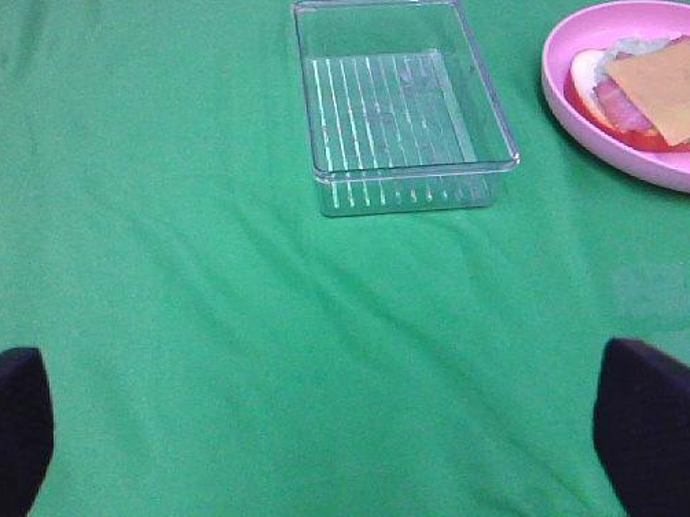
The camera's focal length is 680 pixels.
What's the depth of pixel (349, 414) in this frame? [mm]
379

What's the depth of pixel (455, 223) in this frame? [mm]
462

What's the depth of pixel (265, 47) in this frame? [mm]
564

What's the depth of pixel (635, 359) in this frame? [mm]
111

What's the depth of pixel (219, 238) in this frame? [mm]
444

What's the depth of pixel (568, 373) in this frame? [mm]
401

